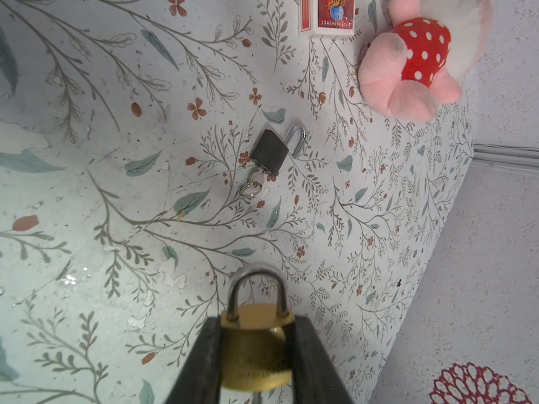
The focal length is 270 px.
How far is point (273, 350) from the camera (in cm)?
8.3
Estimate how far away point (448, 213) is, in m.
0.641
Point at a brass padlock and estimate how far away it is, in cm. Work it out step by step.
Pixel: (254, 342)
Opposite edges: (220, 327), (284, 327)
Apparent span = 284 - 220 = 64 px
Actual span ≈ 2.1 cm
Distance from the camera = focal length · actual span / apparent span = 270 · 2.1 / 64 = 8.9 cm
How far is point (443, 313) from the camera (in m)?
0.597
